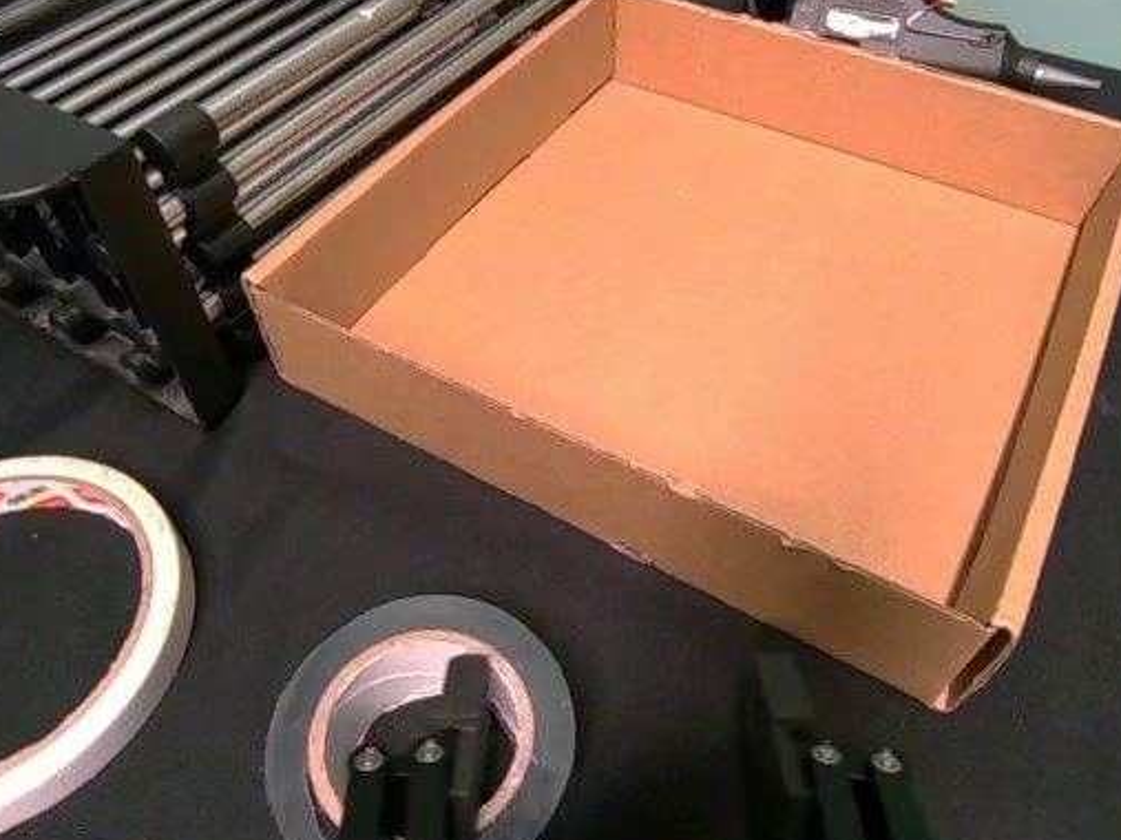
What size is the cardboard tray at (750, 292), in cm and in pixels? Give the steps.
Actual size ≈ 20.3 cm
Edges: (321, 208), (1080, 430)
Size in pixels = sqrt((1080 - 321)^2 + (430 - 208)^2) = 791 px
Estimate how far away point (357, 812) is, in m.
0.147
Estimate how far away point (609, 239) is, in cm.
29.6
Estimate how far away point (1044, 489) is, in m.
0.186
